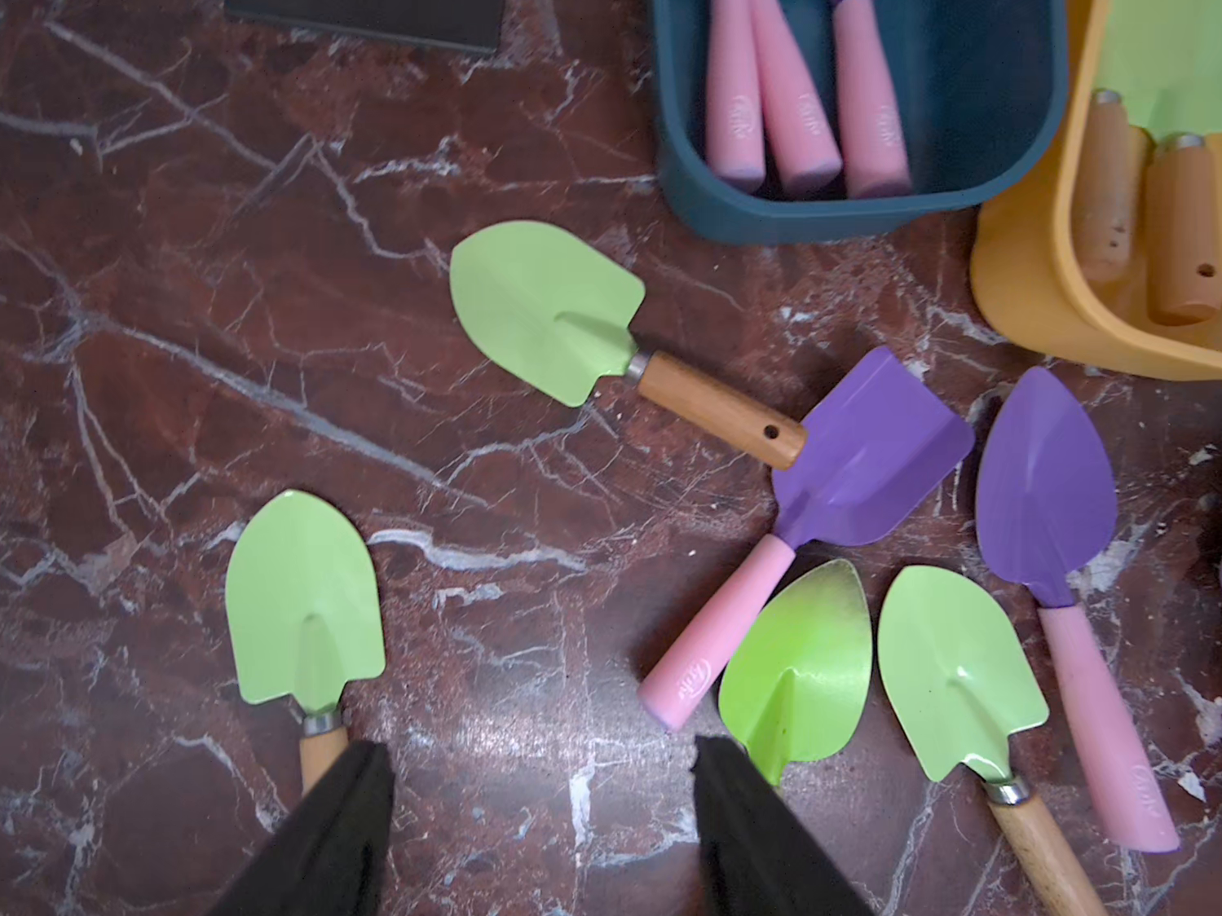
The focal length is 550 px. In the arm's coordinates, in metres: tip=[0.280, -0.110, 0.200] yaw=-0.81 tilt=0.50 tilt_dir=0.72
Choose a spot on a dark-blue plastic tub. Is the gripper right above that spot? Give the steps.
Dark-blue plastic tub: at (968, 27)
Spot straight below the gripper: (532, 572)
Error right in the picture ≈ 0.211 m
Error up in the picture ≈ 0.248 m
Picture right, in the arm's axes = (cos(yaw), sin(yaw)) = (cos(-0.81), sin(-0.81)) = (0.689, -0.724)
Picture up, in the arm's axes = (-sin(yaw), cos(yaw)) = (0.724, 0.689)
Move = error right × picture right + error up × picture up = 0.211 × (0.689, -0.724) + 0.248 × (0.724, 0.689) = (0.325, 0.018) m
New position = tip + move = (0.280, -0.110) + (0.325, 0.018) = (0.605, -0.092) m
Distance to move = √(0.325² + 0.018²) = 0.325 m
Lined up (within 0.02 m)? 0.325 ≥ 0.02, so no
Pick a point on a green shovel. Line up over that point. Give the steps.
Green shovel: at (306, 625)
Spot straight below the gripper: (532, 572)
Error right in the picture ≈ -0.116 m
Error up in the picture ≈ -0.023 m
Picture right, in the arm's axes = (cos(yaw), sin(yaw)) = (cos(-0.81), sin(-0.81)) = (0.689, -0.724)
Picture up, in the arm's axes = (-sin(yaw), cos(yaw)) = (0.724, 0.689)
Move = error right × picture right + error up × picture up = -0.116 × (0.689, -0.724) + (-0.023) × (0.724, 0.689) = (-0.097, 0.068) m
New position = tip + move = (0.280, -0.110) + (-0.097, 0.068) = (0.183, -0.042) m
Distance to move = √((-0.097)² + 0.068²) = 0.118 m
Already lined up (within 0.02 m)? 0.118 ≥ 0.02, so no
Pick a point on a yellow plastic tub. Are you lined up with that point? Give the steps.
Yellow plastic tub: at (1039, 302)
Spot straight below the gripper: (532, 572)
Error right in the picture ≈ 0.227 m
Error up in the picture ≈ 0.118 m
Picture right, in the arm's axes = (cos(yaw), sin(yaw)) = (cos(-0.81), sin(-0.81)) = (0.689, -0.724)
Picture up, in the arm's axes = (-sin(yaw), cos(yaw)) = (0.724, 0.689)
Move = error right × picture right + error up × picture up = 0.227 × (0.689, -0.724) + 0.118 × (0.724, 0.689) = (0.242, -0.083) m
New position = tip + move = (0.280, -0.110) + (0.242, -0.083) = (0.522, -0.193) m
Distance to move = √(0.242² + (-0.083)²) = 0.256 m
Lined up (within 0.02 m)? 0.256 ≥ 0.02, so no
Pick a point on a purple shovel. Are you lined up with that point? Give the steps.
Purple shovel: at (1044, 478)
Spot straight below the gripper: (532, 572)
Error right in the picture ≈ 0.261 m
Error up in the picture ≈ 0.044 m
Picture right, in the arm's axes = (cos(yaw), sin(yaw)) = (cos(-0.81), sin(-0.81)) = (0.689, -0.724)
Picture up, in the arm's axes = (-sin(yaw), cos(yaw)) = (0.724, 0.689)
Move = error right × picture right + error up × picture up = 0.261 × (0.689, -0.724) + 0.044 × (0.724, 0.689) = (0.212, -0.159) m
New position = tip + move = (0.280, -0.110) + (0.212, -0.159) = (0.492, -0.269) m
Distance to move = √(0.212² + (-0.159)²) = 0.265 m
Lined up (within 0.02 m)? 0.265 ≥ 0.02, so no
